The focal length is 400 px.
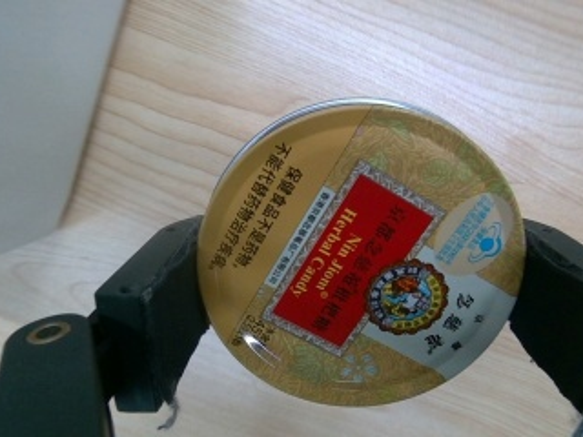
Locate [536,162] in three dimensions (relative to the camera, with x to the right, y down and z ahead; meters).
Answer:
(0.116, -0.026, 0.178)

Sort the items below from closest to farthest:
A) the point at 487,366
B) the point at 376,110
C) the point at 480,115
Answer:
1. the point at 376,110
2. the point at 480,115
3. the point at 487,366

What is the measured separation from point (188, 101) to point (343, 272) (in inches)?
5.55

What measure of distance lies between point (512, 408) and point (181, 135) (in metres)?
0.22

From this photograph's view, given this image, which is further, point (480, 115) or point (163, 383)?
point (480, 115)

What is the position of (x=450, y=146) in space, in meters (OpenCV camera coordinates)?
(0.027, -0.012, 0.065)

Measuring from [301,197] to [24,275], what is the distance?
196 millimetres

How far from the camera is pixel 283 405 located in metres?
0.21

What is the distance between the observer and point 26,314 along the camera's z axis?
0.21m

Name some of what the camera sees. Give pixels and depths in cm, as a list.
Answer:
- round gold candy tin (361,244): 7.1 cm

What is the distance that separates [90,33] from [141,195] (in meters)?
0.07

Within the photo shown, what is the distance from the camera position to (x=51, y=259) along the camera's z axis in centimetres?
20.5

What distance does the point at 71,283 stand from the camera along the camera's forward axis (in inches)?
8.13

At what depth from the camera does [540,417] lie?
0.663 ft

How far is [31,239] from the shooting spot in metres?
0.20

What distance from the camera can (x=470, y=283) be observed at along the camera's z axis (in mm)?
72

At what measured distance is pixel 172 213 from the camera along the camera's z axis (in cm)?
19.6

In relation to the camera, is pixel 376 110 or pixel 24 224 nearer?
pixel 376 110
